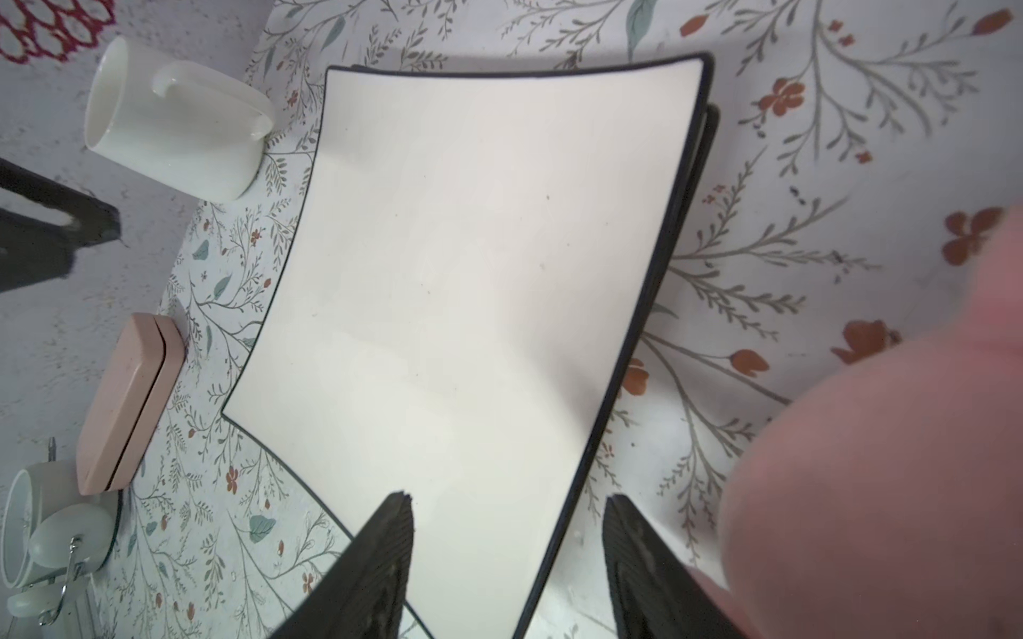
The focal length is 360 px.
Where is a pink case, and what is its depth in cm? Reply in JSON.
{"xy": [147, 358], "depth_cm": 31.6}
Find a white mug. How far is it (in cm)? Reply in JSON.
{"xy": [176, 121], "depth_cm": 26.0}
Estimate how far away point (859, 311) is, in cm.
11.6
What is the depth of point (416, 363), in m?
0.171
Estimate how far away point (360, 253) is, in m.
0.199
